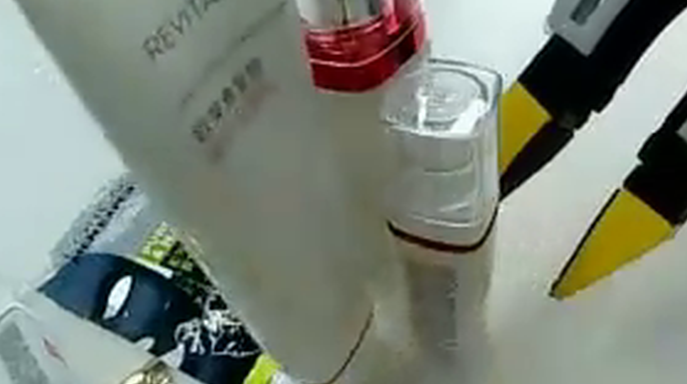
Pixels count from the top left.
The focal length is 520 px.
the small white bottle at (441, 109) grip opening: 0.03 m.
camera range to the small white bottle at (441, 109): 0.12 m.
